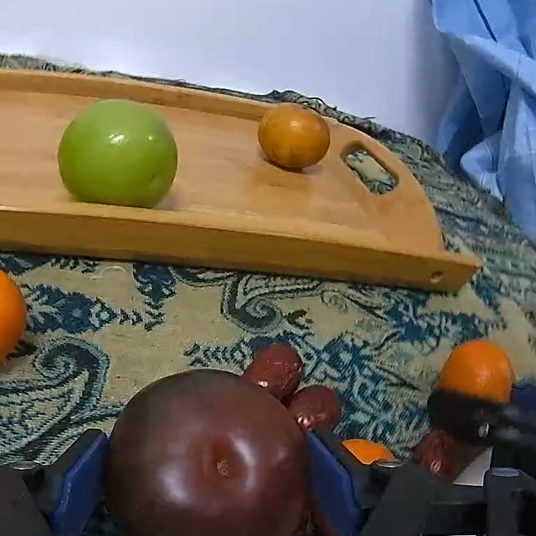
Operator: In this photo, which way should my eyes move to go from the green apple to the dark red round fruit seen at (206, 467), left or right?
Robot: right
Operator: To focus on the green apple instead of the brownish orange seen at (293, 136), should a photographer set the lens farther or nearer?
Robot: nearer
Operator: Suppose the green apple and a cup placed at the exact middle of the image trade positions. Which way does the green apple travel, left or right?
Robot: right
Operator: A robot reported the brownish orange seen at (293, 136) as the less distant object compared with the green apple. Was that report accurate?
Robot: no
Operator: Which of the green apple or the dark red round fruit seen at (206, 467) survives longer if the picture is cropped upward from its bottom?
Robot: the green apple
